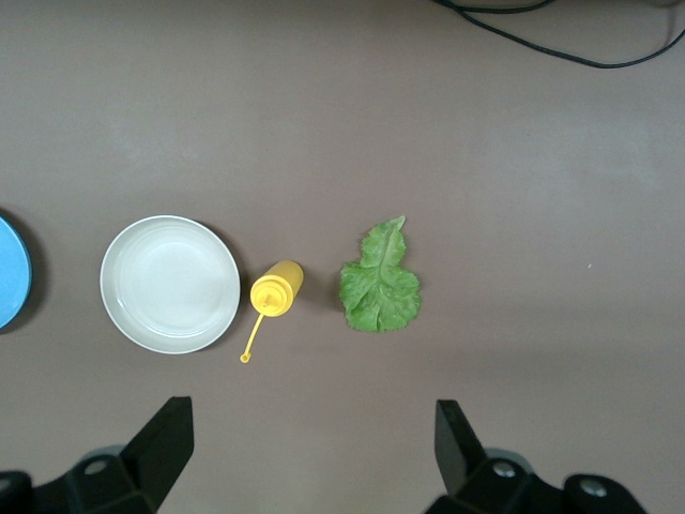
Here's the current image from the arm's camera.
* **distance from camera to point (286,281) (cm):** 46.7
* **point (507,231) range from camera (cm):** 58.9
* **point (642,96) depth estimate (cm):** 56.2
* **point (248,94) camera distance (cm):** 56.6
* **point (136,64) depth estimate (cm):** 56.3
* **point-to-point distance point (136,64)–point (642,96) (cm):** 69.6
